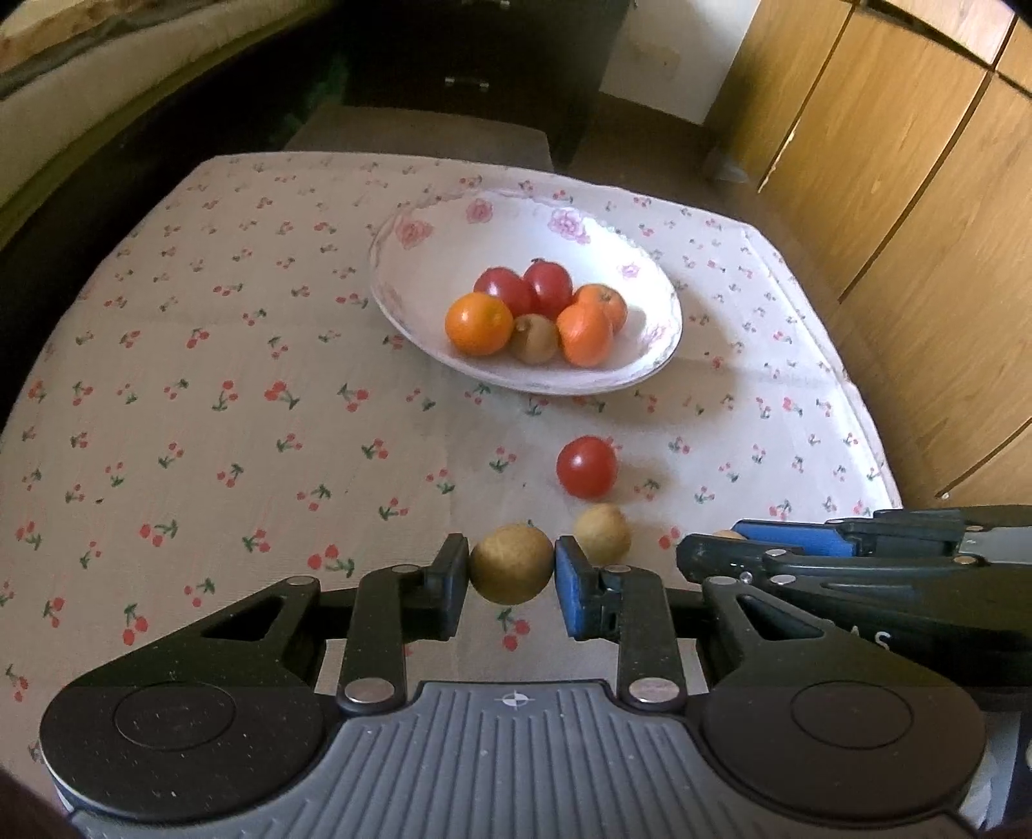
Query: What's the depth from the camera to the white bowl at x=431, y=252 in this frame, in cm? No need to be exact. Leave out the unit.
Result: 29
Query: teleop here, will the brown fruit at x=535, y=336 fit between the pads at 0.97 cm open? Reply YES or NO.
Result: NO
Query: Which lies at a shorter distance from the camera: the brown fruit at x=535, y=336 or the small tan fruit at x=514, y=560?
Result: small tan fruit
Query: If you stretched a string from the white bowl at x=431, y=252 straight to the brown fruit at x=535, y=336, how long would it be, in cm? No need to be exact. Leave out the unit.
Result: 10
